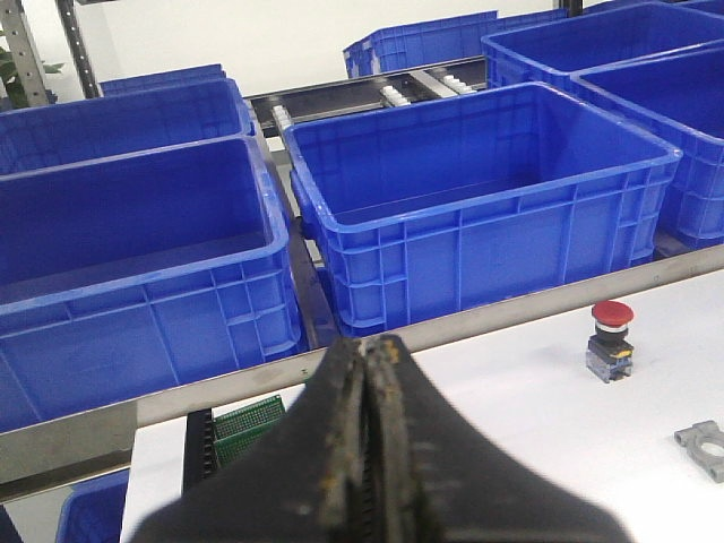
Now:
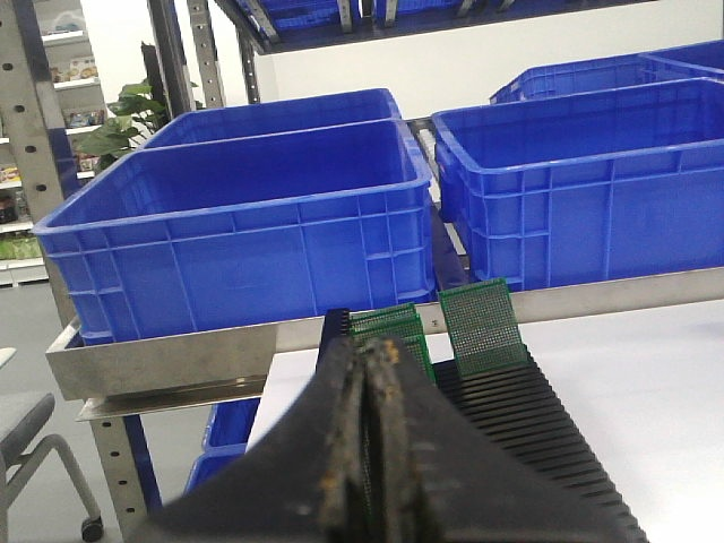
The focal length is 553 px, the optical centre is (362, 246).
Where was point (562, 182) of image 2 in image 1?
[416, 231]
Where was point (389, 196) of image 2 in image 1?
[245, 264]
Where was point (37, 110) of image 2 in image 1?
out of view
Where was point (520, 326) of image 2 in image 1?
hidden
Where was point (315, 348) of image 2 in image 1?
[182, 416]
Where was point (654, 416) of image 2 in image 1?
hidden
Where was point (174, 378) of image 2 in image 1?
[24, 469]
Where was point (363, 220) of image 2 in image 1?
[219, 289]
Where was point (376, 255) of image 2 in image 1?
[237, 319]
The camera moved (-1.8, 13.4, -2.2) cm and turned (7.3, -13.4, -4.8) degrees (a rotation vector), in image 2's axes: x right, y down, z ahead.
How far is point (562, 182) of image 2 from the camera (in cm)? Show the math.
Match in image 1: (416, 231)
Lens distortion: small
With the camera's turn undone = (416, 231) rotated by (-7.3, 13.4, 4.8) degrees = (551, 313)
Disparity in y = 313 - 182 = 131 px
Pixels from centre = 313 - 246 = 67 px
Depth = (focal length * move down - pixels from centre * move ahead) / disparity = (553 * 13.4 - 67 * (-2.2)) / 131 = (7410.2 - (-147.4)) / 131 = 7557.6 / 131 = 57.7 cm
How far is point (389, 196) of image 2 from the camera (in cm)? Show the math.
Match in image 1: (245, 264)
Lens distortion: small
With the camera's turn undone = (245, 264) rotated by (-7.3, 13.4, 4.8) degrees = (371, 330)
Disparity in y = 330 - 196 = 134 px
Pixels from centre = 330 - 246 = 84 px
Depth = (focal length * move down - pixels from centre * move ahead) / disparity = (553 * 13.4 - 84 * (-2.2)) / 134 = (7410.2 - (-184.8)) / 134 = 7595 / 134 = 56.7 cm
